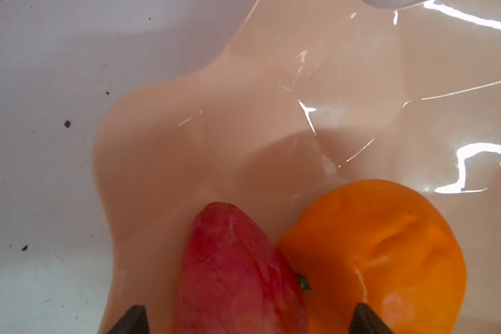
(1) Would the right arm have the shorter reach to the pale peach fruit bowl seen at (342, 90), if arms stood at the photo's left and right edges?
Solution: yes
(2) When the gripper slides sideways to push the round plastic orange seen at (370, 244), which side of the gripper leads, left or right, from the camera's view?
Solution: right
